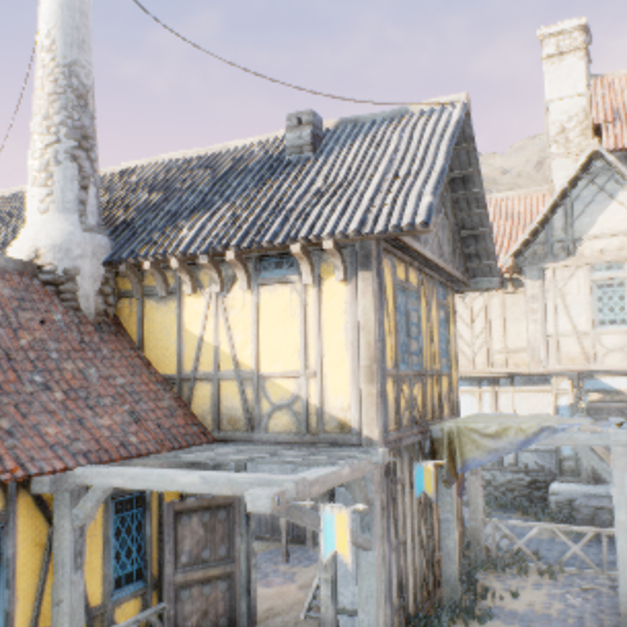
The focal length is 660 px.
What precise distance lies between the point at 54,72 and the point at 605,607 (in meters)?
12.9

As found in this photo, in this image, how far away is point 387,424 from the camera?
31.0ft

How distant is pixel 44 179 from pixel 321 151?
4.84 m

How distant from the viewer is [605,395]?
17.9m

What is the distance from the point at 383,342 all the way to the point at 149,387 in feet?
12.1

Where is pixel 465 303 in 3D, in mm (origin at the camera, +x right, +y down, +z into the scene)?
(4694, -325, 20903)

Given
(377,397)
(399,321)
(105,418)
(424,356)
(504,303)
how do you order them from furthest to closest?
(504,303), (424,356), (399,321), (377,397), (105,418)

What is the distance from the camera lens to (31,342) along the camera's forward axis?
8.89 m

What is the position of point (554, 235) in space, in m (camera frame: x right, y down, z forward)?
(6.69, -2.20, 18.93)

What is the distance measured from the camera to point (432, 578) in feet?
38.0

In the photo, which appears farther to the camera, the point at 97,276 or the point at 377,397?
the point at 97,276

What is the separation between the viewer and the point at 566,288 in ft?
60.6

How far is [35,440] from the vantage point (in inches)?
287

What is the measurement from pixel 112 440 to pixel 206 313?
2834 millimetres

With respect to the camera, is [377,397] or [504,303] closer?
[377,397]

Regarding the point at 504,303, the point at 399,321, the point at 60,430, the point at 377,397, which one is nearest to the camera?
the point at 60,430

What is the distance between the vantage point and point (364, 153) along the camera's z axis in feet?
36.9

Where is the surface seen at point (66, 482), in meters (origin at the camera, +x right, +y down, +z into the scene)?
(-2.86, 1.94, 7.40)

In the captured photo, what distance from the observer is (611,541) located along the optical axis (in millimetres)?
15766

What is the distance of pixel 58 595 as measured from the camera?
24.2 ft

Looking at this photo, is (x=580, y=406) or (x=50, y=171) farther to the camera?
(x=580, y=406)

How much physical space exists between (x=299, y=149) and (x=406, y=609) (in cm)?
791

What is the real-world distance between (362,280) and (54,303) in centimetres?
477
